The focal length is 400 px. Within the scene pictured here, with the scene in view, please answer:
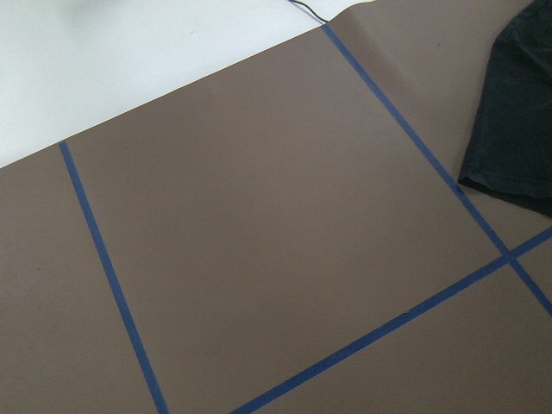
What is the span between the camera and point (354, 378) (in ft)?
1.309

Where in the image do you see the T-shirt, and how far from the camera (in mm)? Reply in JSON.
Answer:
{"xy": [517, 112], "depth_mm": 493}

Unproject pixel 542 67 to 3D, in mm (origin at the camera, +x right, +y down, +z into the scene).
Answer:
(342, -183, 514)

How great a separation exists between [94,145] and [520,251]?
517 millimetres

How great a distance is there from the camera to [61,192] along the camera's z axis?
1.601ft

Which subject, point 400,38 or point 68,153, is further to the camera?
point 400,38

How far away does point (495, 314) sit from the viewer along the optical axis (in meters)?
0.412

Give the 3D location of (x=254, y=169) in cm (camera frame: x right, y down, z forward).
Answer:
(-2.6, -4.8, 48.5)

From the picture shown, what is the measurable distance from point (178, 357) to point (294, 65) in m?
0.387

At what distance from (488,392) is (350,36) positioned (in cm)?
45.5

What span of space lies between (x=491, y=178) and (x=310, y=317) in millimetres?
263

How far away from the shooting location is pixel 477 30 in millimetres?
540

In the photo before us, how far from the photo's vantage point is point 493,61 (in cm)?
52.0

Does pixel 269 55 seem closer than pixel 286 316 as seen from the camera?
No

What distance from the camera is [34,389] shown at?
0.411 m

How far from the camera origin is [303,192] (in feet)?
1.545

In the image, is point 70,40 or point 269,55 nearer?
point 269,55

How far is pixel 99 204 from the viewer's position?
480 mm
